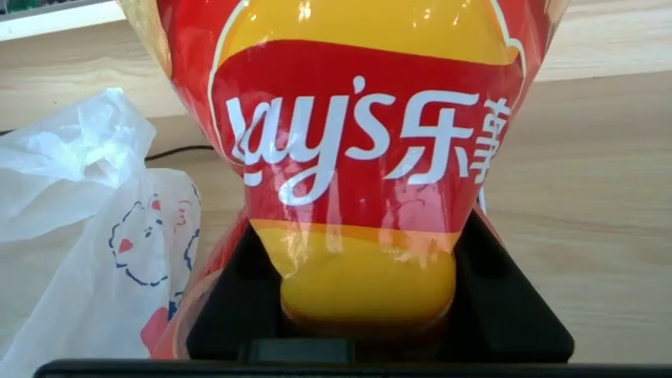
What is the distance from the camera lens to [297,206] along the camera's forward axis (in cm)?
6.5

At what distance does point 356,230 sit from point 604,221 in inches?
11.13

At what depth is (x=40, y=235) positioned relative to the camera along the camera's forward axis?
32.6 centimetres

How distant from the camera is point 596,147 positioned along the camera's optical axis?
327 millimetres

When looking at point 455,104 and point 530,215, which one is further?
point 530,215

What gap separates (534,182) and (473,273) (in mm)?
267

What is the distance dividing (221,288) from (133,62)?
52.7cm

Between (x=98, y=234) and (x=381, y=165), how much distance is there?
0.787 ft

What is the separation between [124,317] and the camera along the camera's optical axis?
7.72 inches

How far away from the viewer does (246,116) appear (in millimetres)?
63

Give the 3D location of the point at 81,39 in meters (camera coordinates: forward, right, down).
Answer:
(0.471, -0.355, -0.210)

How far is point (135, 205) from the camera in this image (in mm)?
253

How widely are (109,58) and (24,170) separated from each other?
0.237m

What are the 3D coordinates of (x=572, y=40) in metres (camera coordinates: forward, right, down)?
(0.399, 0.275, -0.175)

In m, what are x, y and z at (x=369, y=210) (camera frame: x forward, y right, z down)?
(0.064, 0.006, 0.004)

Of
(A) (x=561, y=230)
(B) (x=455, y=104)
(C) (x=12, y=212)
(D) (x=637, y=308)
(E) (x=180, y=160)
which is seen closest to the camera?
(B) (x=455, y=104)

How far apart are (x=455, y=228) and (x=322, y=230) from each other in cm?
2.7

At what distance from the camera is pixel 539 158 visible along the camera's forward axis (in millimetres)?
328

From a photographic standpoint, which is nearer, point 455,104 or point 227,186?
point 455,104

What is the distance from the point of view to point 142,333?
7.60 inches

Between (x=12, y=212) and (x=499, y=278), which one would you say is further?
(x=12, y=212)

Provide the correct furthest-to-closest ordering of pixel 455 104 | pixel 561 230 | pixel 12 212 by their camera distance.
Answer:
pixel 12 212, pixel 561 230, pixel 455 104

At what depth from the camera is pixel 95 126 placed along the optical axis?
289 millimetres
